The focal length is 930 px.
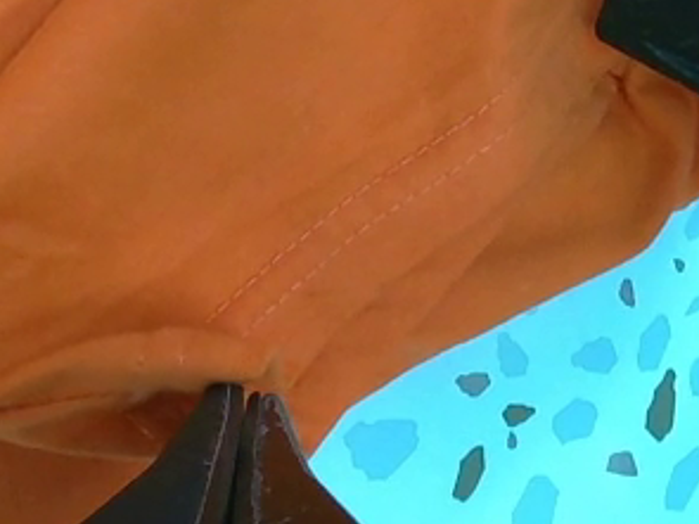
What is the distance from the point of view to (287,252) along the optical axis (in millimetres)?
169

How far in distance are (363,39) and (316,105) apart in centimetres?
1.5

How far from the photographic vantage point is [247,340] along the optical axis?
16.5cm

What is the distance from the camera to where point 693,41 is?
6.71 inches

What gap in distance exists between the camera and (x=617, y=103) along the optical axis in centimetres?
20.5

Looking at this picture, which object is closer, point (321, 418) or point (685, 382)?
point (321, 418)

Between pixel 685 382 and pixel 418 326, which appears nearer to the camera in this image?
pixel 418 326

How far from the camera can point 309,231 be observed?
171 millimetres

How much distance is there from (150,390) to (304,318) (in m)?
0.03

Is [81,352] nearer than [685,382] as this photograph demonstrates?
Yes

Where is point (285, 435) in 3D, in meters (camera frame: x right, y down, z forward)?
(-0.008, 0.022, 0.120)

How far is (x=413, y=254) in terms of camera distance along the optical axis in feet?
0.58

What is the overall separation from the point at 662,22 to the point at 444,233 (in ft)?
0.18

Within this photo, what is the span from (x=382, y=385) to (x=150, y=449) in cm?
5.2

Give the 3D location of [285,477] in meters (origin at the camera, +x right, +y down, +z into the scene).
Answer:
(-0.007, 0.024, 0.103)

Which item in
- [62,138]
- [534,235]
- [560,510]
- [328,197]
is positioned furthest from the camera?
[560,510]

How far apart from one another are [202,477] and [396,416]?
11.1 cm

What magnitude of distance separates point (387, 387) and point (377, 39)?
0.253 ft

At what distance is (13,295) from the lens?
140 mm

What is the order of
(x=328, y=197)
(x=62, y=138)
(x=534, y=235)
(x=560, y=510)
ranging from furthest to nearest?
(x=560, y=510), (x=534, y=235), (x=328, y=197), (x=62, y=138)

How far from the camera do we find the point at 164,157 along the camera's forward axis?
0.505 ft

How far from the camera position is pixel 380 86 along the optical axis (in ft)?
0.57

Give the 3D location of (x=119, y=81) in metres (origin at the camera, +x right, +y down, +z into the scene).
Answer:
(-0.036, -0.028, 0.143)
